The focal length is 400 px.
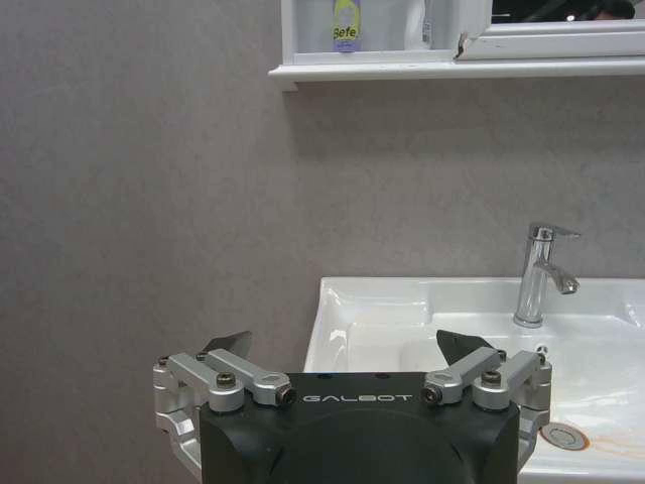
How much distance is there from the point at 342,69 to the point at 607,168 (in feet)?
1.757

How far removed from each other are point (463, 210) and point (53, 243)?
851 mm

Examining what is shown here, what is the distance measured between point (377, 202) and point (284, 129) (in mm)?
226

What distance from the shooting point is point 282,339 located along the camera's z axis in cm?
85.5

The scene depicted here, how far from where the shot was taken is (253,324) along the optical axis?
2.783ft

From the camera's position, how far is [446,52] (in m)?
0.619

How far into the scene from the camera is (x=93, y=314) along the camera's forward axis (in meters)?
0.867

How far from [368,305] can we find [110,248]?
1.807ft

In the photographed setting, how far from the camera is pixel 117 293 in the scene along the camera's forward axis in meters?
0.853

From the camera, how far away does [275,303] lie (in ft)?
2.744

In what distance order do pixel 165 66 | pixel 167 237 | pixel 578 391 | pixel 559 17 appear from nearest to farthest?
pixel 559 17
pixel 578 391
pixel 165 66
pixel 167 237

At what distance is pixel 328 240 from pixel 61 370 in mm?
690

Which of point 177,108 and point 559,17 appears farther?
point 177,108

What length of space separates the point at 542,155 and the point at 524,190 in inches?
2.74

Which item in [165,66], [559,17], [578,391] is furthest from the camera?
[165,66]

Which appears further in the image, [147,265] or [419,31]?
[147,265]

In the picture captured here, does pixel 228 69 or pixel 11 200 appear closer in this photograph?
pixel 228 69

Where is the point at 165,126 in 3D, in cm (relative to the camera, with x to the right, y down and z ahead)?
(-30.8, -23.6, 76.8)

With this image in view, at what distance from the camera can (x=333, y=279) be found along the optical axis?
2.610 feet

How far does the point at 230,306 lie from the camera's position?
844 mm

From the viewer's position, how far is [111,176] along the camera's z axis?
2.612 ft

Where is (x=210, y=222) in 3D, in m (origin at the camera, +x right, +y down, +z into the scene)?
(-0.231, -0.051, 0.805)

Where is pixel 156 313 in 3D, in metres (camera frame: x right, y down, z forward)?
(-0.363, 0.143, 0.858)
